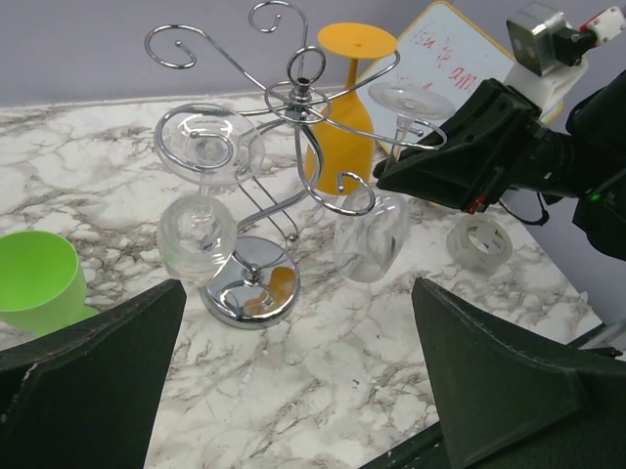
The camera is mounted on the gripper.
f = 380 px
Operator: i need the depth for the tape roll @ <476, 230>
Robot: 722 mm
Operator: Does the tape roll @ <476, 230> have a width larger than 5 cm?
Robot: yes
